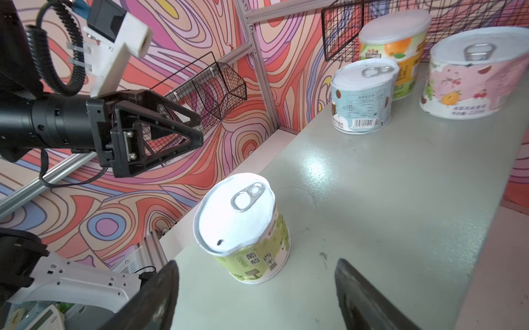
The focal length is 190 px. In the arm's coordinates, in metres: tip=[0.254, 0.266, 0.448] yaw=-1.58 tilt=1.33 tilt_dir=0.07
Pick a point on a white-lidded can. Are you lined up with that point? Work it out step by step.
White-lidded can: pixel (239, 226)
Where the gripper would land if lowered vertically: (285, 314)
Error right in the image ≈ -0.018 m
Error up in the image ≈ 0.043 m
Image right, in the arm's axes = (cos(yaw), sin(yaw)) = (cos(-1.58), sin(-1.58)) = (-0.009, -1.000)
Image up, in the arm's axes = (-sin(yaw), cos(yaw)) = (1.000, -0.009)
Move = error right * image right + error up * image up = -0.018 * (-0.009, -1.000) + 0.043 * (1.000, -0.009) = (0.043, 0.018) m
Target = tip + move = (0.254, 0.266) + (0.043, 0.018) = (0.297, 0.284) m
Distance to move = sqrt(0.043^2 + 0.018^2) = 0.047 m
Lined up (within 0.02 m)? 0.047 >= 0.02, so no
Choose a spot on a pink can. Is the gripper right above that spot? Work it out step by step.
Pink can: pixel (465, 88)
Where the gripper would land if lowered vertically: (285, 314)
Error right in the image ≈ 0.225 m
Error up in the image ≈ 0.157 m
Image right, in the arm's axes = (cos(yaw), sin(yaw)) = (cos(-1.58), sin(-1.58)) = (-0.009, -1.000)
Image up, in the arm's axes = (-sin(yaw), cos(yaw)) = (1.000, -0.009)
Move = error right * image right + error up * image up = 0.225 * (-0.009, -1.000) + 0.157 * (1.000, -0.009) = (0.155, -0.226) m
Target = tip + move = (0.254, 0.266) + (0.155, -0.226) = (0.409, 0.040) m
Distance to move = sqrt(0.155^2 + (-0.226)^2) = 0.274 m
Lined up (within 0.02 m)? 0.274 >= 0.02, so no
